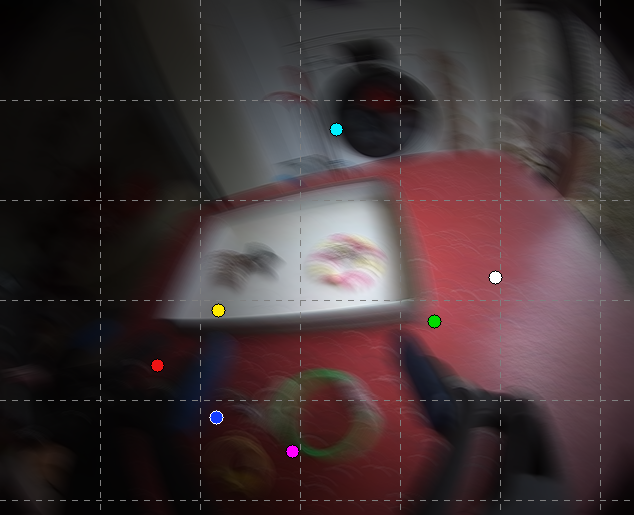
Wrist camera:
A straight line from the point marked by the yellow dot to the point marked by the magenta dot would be 0.19 m long.
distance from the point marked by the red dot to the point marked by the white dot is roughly 0.42 m
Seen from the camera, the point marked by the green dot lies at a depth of 0.20 m.
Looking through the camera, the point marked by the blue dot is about 0.19 m away.
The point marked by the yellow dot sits 0.29 m from the camera.
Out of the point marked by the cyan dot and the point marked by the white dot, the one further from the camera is the point marked by the cyan dot.
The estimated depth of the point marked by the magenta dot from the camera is 0.16 m.
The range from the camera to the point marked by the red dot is 0.26 m.
